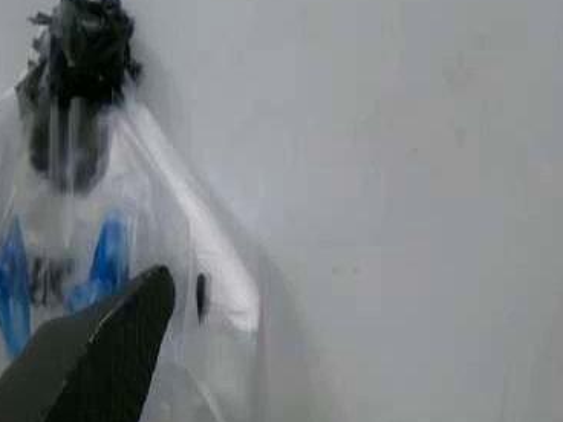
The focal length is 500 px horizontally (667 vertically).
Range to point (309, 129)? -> 434 millimeters
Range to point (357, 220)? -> 430 millimeters
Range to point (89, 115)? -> 405 millimeters
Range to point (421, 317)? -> 425 millimeters
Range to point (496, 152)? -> 431 millimeters
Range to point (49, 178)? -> 411 millimeters
